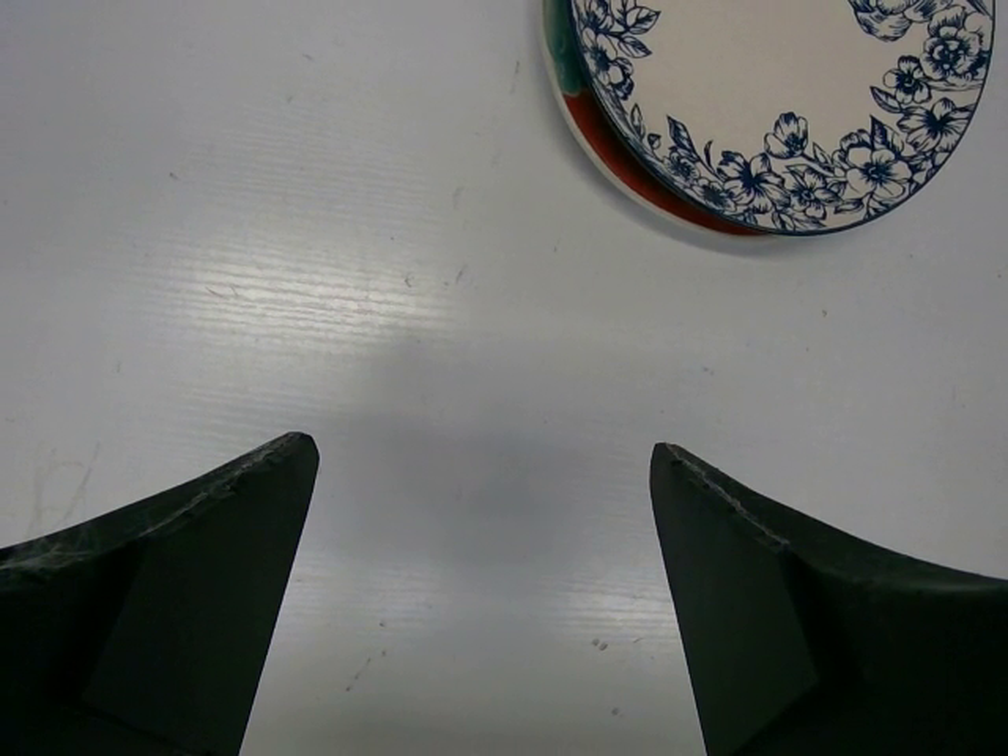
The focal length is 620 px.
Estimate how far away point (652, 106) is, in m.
0.282
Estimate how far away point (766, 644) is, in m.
0.082
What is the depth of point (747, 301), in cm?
33.5
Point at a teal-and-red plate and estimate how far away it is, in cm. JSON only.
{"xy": [618, 156], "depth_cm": 28.9}
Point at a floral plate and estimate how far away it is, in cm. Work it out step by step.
Location: (788, 87)
Opposite edges: (574, 118), (972, 118)
Apparent span = 972 - 574 = 398 px
Real span ≈ 19.7 cm
Depth = focal length × real span / apparent span = 620 × 19.7 / 398 = 30.7 cm
